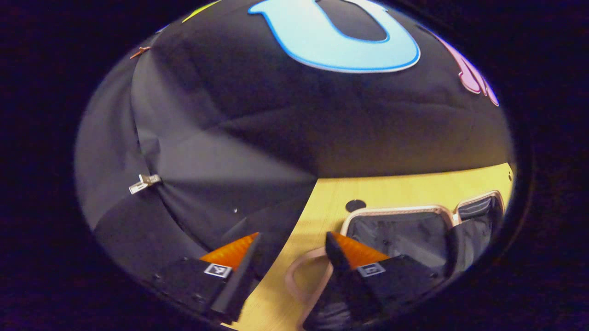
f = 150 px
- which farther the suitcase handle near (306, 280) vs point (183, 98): Point (183, 98)
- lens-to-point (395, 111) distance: 22.8 centimeters
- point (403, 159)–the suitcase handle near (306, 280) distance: 39.4 centimeters
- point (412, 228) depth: 19.4 centimeters
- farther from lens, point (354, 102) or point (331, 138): Point (331, 138)
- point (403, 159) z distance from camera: 32.5 centimeters
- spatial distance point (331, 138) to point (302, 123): 7.9 centimeters
